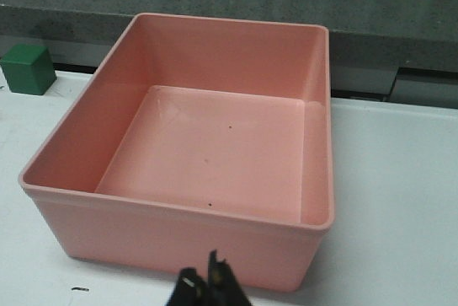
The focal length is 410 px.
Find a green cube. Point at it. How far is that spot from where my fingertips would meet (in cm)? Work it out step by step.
Where the fingertips would meet: pixel (209, 298), depth ≈ 11.7 cm
Green cube: pixel (26, 66), depth ≈ 55.3 cm
Forward = object depth - fingertip depth = 55.3 - 11.7 = 43.6 cm
Right of the fingertips ≈ -23.1 cm
Down from the fingertips ≈ -18.9 cm
Total distance = √(forward² + right² + down²) = √(43.6² + (-23.1)² + (-18.9)²) = 52.8 cm
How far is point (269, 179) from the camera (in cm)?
46.0
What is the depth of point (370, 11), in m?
0.547
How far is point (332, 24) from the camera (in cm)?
52.2
